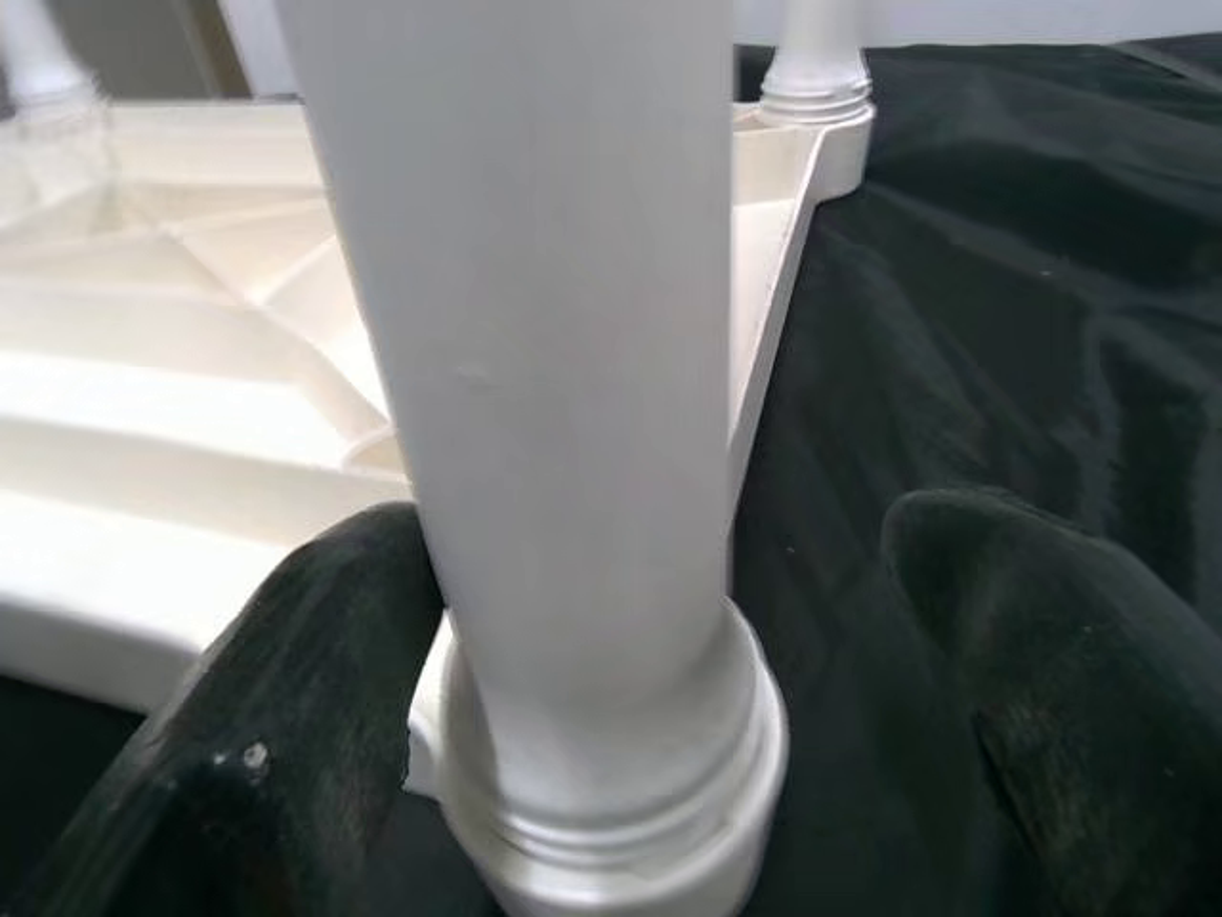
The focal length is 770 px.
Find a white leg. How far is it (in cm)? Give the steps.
Position in the image: (816, 85)
Edge pixels: (774, 62), (862, 62)
Size in pixels = 862 - 774 = 88 px
Real size ~ 3.6 cm
Depth = focal length * real size / size in pixels = 770 * 3.6 / 88 = 31.5 cm
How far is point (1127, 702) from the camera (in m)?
0.06
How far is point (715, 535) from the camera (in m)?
0.08
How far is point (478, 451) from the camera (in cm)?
6.7
